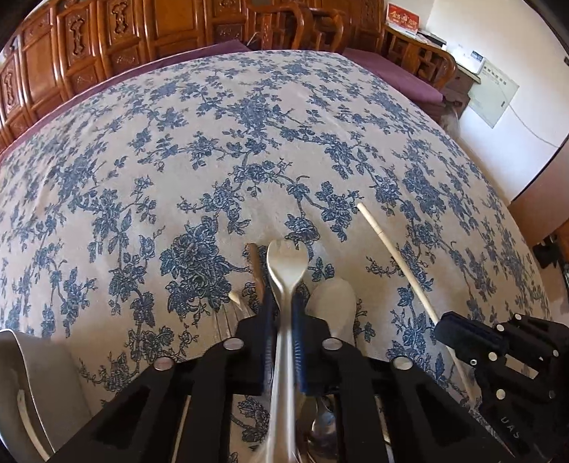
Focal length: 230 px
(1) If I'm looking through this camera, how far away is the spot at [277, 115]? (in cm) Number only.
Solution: 24.4
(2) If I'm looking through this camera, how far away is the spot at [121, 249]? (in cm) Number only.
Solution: 14.2
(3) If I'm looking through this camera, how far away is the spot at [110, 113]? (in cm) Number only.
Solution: 24.1
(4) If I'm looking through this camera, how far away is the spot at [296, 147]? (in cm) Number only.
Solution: 21.6
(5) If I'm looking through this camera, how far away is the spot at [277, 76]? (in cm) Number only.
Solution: 31.2
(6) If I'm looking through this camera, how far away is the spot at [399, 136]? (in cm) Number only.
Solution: 25.8
